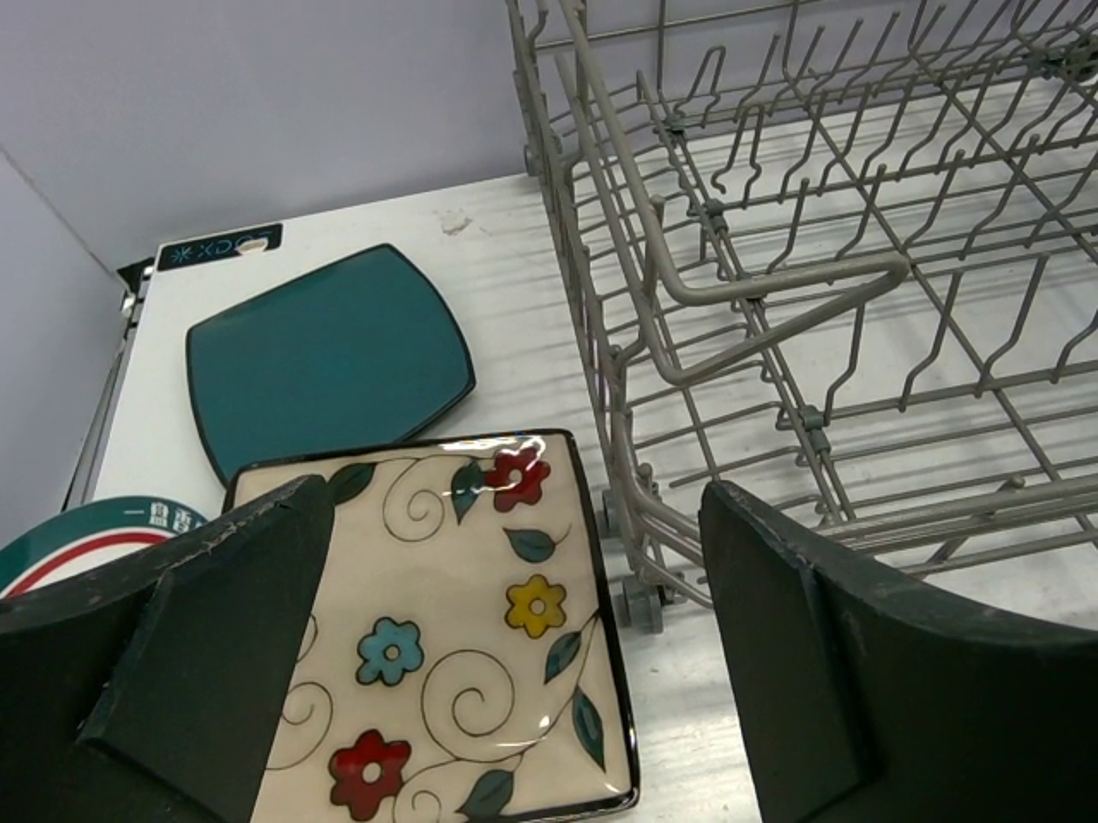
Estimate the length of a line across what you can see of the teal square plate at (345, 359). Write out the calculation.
Physical size ~ 18.6 cm
Opposite edges: (198, 425), (452, 314)
Apparent size = sqrt((452 - 198)**2 + (425 - 314)**2) = 277 px
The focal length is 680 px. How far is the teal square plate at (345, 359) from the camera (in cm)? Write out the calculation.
Depth = focal length * physical size / apparent size = 680 * 18.6 / 277 = 45.7 cm
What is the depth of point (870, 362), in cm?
42.6
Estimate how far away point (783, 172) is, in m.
0.535
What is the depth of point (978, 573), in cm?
35.0
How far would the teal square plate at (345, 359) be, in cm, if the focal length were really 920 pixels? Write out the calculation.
Depth = focal length * physical size / apparent size = 920 * 18.6 / 277 = 61.8 cm
